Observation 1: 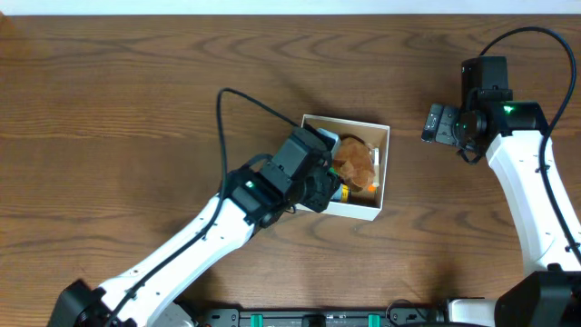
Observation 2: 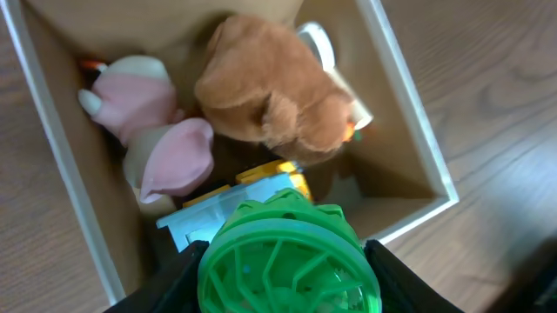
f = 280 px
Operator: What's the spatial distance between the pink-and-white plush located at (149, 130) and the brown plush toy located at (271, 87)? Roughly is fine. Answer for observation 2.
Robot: 8 centimeters.
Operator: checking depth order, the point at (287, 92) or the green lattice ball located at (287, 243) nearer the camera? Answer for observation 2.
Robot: The green lattice ball located at (287, 243).
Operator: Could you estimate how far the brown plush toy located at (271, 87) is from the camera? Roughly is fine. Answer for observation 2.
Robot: 16 centimeters.
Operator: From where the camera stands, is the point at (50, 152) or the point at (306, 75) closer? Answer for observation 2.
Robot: The point at (306, 75).
